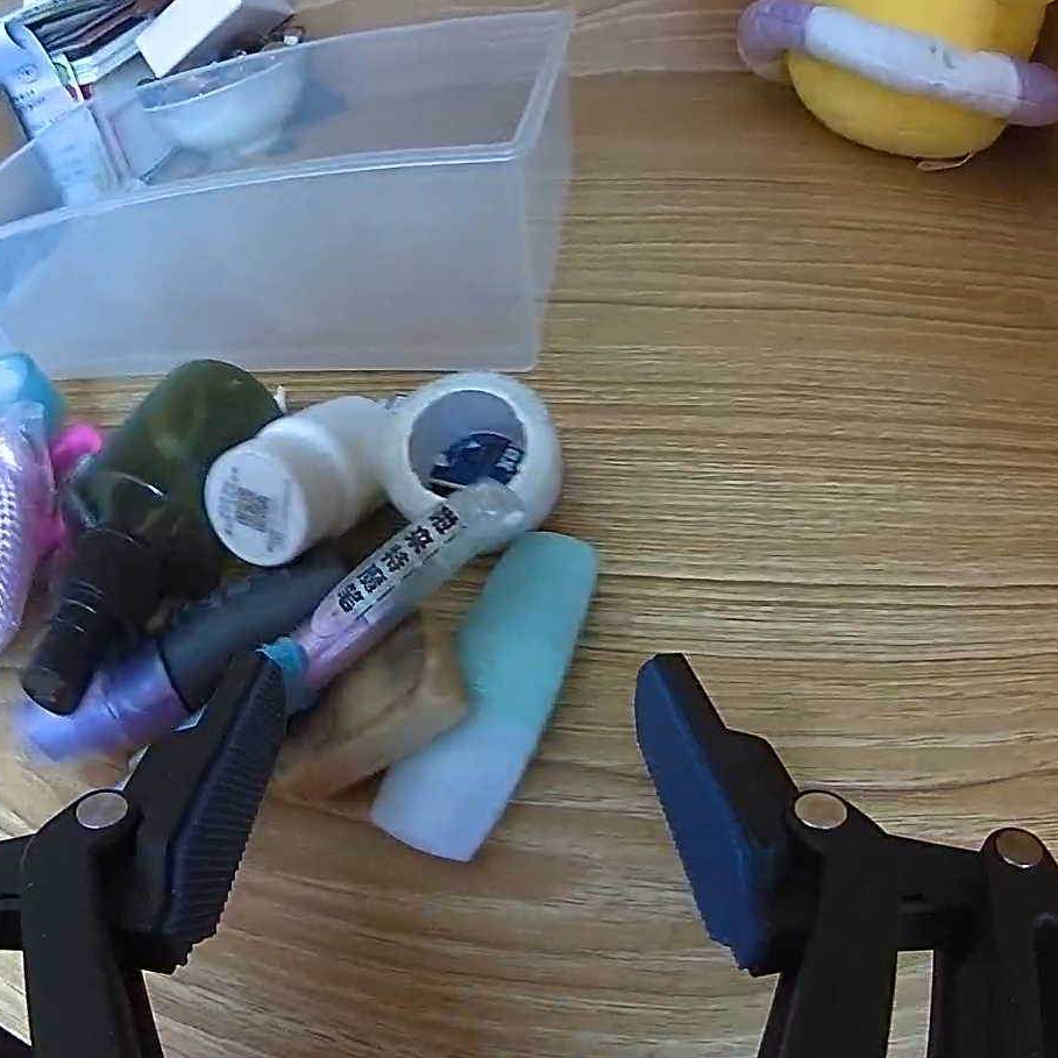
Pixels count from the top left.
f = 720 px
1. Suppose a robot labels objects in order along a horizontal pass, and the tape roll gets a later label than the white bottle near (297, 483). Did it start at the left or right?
left
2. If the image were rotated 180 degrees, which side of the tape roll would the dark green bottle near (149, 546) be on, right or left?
right
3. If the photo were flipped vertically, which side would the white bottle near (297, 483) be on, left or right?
left
